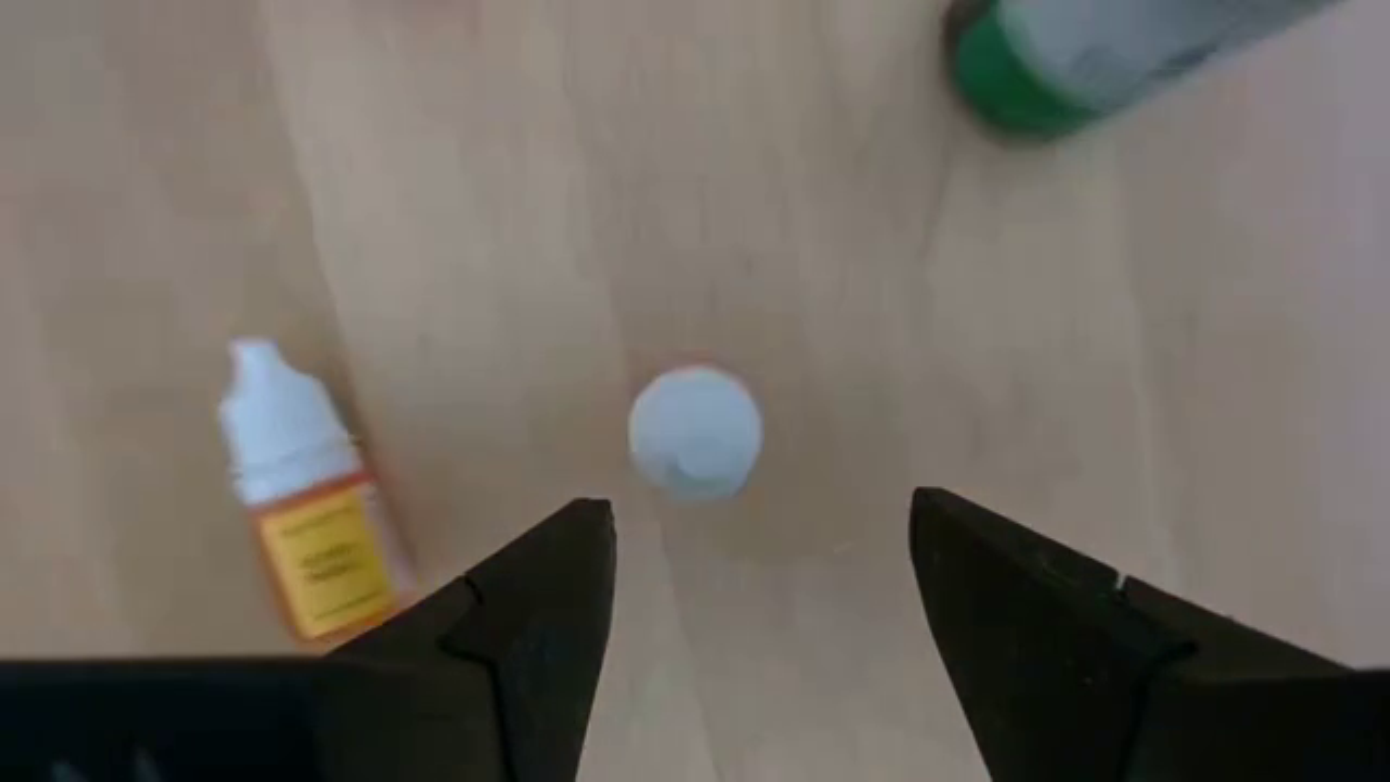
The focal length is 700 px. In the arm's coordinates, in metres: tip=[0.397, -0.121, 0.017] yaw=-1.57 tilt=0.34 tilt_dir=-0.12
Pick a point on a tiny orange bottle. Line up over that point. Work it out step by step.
Tiny orange bottle: pixel (307, 522)
Where the gripper would land: (755, 497)
Error right in the image ≈ -0.069 m
Error up in the image ≈ 0.000 m
Image right, in the arm's axes = (cos(yaw), sin(yaw)) = (cos(-1.57), sin(-1.57)) = (0.001, -1.000)
Image up, in the arm's axes = (-sin(yaw), cos(yaw)) = (1.000, 0.001)
Move = error right × image right + error up × image up = -0.069 × (0.001, -1.000) + 0.000 × (1.000, 0.001) = (0.000, 0.069) m
Goal = tip + move = (0.397, -0.121) + (0.000, 0.069) = (0.397, -0.052) m
Distance to move = √(0.000² + 0.069²) = 0.069 m
Lined up before the move (within 0.02 m)? 0.069 ≥ 0.02, so no
